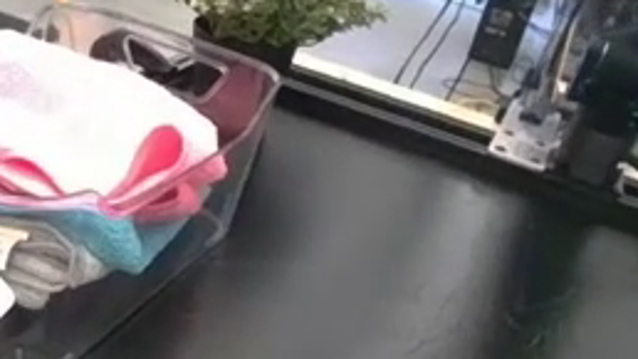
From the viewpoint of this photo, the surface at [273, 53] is sixty-five centimetres away.
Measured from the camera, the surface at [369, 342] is forty-six centimetres away.
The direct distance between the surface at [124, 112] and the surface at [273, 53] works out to twenty-three centimetres.
